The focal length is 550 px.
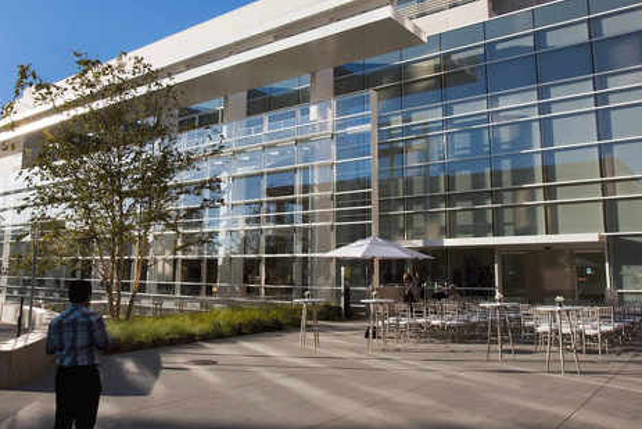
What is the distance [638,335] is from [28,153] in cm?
1886

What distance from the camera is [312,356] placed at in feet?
37.3

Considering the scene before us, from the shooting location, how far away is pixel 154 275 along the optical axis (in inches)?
1092

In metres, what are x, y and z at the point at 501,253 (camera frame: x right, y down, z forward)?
(7.56, 1.59, 23.12)

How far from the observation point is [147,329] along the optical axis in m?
13.3

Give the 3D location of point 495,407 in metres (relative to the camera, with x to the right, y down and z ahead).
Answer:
(2.09, 2.29, 6.72)

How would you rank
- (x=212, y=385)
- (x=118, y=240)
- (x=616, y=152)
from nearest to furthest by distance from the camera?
(x=212, y=385) < (x=118, y=240) < (x=616, y=152)

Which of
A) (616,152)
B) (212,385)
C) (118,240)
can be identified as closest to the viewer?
(212,385)

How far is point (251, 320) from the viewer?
1659 centimetres

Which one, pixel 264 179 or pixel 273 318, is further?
pixel 264 179

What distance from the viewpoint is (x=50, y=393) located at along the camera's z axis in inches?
311

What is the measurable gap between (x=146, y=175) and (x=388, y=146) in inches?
515

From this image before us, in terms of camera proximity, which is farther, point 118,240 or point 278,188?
point 278,188

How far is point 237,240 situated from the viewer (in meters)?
25.2

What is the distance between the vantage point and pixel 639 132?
793 inches

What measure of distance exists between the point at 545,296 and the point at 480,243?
332 centimetres

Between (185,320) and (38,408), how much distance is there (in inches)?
355

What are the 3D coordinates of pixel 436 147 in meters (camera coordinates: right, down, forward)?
(5.23, -3.05, 24.82)

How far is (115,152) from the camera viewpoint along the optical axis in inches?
657

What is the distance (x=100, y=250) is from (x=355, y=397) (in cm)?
1207

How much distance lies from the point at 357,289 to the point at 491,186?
719cm

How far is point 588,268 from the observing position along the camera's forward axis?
69.7ft
